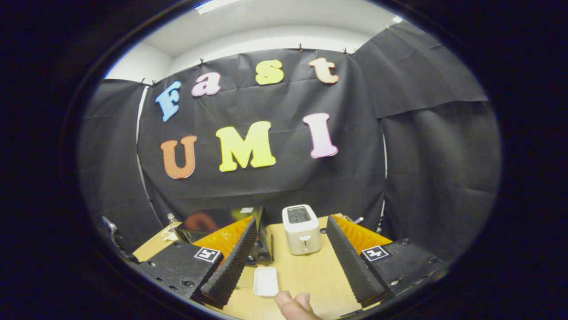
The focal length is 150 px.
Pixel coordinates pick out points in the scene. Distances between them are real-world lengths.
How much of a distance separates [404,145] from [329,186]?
0.561 m

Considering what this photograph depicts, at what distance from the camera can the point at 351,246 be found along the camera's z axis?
0.253 feet

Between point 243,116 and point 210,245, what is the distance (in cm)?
88.7

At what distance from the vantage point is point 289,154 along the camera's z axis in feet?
2.761

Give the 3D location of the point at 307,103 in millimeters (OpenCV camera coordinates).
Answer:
(140, -437, 836)

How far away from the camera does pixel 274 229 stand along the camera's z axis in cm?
66.1

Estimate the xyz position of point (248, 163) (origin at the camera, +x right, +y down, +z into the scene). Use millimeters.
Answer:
(-228, -1, 843)

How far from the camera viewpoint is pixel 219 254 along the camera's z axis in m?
0.063

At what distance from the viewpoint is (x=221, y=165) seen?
0.826 m

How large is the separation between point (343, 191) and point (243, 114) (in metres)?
0.845

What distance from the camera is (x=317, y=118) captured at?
2.718 ft

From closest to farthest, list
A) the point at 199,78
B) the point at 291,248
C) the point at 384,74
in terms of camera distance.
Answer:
the point at 291,248, the point at 384,74, the point at 199,78

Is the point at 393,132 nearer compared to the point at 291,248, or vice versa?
the point at 291,248

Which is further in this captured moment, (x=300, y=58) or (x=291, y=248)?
(x=300, y=58)

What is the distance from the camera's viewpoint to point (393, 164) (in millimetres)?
731

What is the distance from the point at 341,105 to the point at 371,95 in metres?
0.303

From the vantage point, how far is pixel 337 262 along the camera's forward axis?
0.357 m

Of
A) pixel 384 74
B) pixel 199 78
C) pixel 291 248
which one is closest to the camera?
pixel 291 248

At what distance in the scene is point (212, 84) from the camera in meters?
0.774

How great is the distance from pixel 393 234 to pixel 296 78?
4.675 ft

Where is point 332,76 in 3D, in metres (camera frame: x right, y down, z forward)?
(0.340, -0.720, 0.816)

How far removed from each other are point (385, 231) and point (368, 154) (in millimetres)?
676

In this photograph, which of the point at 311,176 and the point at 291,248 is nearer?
the point at 291,248
